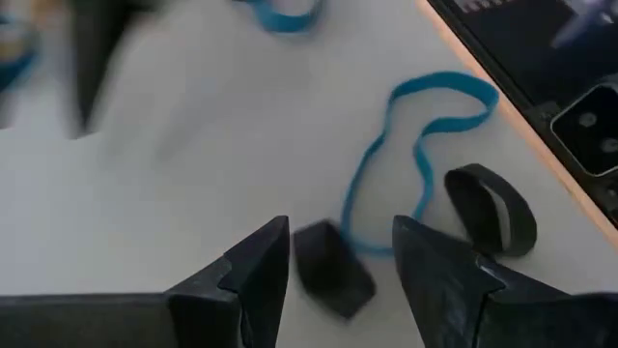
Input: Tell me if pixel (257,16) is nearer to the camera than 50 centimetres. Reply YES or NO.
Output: YES.
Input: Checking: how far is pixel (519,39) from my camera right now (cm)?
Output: 22.9
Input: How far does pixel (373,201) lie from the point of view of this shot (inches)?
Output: 7.1
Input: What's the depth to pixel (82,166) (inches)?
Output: 7.8
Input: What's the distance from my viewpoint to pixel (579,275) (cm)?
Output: 16.1
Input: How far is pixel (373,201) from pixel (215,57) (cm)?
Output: 15.8
